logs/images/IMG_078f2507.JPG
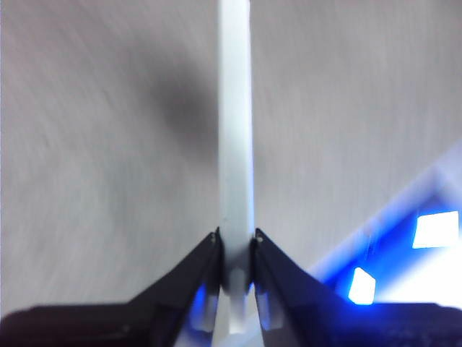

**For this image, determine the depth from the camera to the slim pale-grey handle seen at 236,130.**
111 mm

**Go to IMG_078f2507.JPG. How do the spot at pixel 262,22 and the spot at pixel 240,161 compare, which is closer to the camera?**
The spot at pixel 240,161

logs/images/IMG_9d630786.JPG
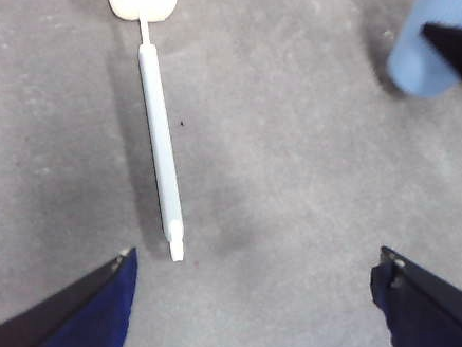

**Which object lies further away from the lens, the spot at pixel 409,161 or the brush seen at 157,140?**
The spot at pixel 409,161

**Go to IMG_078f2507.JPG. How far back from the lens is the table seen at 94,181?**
314 mm

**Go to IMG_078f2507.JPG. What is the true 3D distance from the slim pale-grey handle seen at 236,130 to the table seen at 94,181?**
245 mm

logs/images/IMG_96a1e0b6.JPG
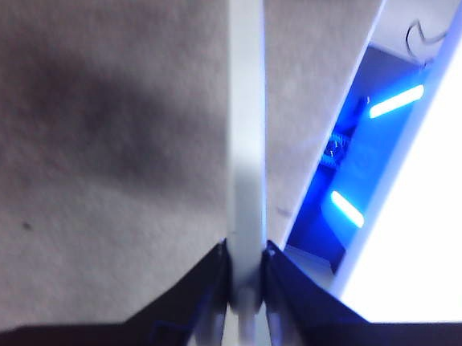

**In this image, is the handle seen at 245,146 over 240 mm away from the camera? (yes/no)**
No

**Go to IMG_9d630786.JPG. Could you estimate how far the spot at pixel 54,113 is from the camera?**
358 mm

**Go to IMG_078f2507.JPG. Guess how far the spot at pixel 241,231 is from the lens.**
114 mm

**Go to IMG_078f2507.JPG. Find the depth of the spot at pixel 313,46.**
316 mm

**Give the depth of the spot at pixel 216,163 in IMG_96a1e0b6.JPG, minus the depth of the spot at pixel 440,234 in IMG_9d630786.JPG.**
-159 mm

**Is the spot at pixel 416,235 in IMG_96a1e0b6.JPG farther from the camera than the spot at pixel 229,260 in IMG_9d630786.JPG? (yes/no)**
No

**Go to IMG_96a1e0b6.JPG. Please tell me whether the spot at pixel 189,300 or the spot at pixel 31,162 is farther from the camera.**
The spot at pixel 31,162

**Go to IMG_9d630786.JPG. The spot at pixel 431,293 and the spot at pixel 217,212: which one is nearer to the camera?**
The spot at pixel 431,293

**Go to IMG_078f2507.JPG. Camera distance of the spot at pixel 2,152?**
324 mm

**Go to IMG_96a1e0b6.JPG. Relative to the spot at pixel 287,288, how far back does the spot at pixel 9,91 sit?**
129 mm

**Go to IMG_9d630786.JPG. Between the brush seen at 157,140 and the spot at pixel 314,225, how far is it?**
134 mm

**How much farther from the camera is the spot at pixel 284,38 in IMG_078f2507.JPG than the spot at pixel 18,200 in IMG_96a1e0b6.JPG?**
91 mm

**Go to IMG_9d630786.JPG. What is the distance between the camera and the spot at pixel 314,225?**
364 mm

